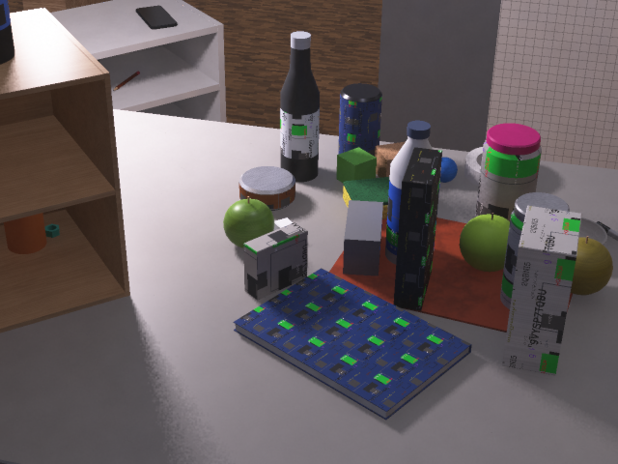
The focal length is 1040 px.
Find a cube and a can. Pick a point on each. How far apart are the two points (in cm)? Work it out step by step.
Cube: pixel (355, 165), depth ≈ 159.4 cm
Can: pixel (268, 187), depth ≈ 154.9 cm
Gap across the image ≈ 13.5 cm
Depth gap = 159.4 - 154.9 = 4.5 cm
Distance = √(gap across the image² + depth gap²) = √(13.5² + 4.5²) = 14.2 cm
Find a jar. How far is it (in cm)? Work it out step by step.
Pixel: (507, 168)
Edges: (481, 168), (537, 175)
Size in the image = √((537 - 481)² + (175 - 168)²) = 56 px
Physical size ≈ 7.7 cm
Distance from the camera = focal length · physical size / size in the image = 1040 · 7.7 / 56 = 143.0 cm
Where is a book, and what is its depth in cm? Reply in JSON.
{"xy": [353, 341], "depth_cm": 127.0}
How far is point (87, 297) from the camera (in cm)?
135.3
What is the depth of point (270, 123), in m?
3.961
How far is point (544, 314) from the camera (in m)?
1.197
